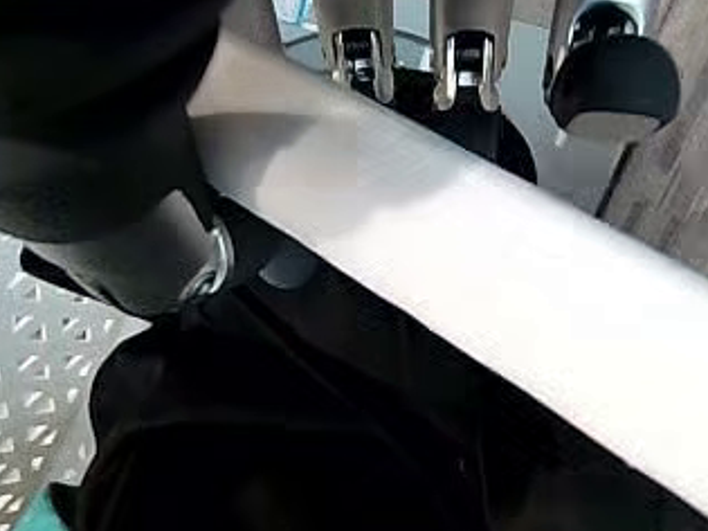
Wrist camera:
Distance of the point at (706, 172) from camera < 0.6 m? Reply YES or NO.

NO.

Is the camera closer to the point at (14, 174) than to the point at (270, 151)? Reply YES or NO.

YES.

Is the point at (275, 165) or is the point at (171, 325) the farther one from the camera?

point at (171, 325)

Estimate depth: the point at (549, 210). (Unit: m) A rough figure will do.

0.08

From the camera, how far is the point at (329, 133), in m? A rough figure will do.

0.09

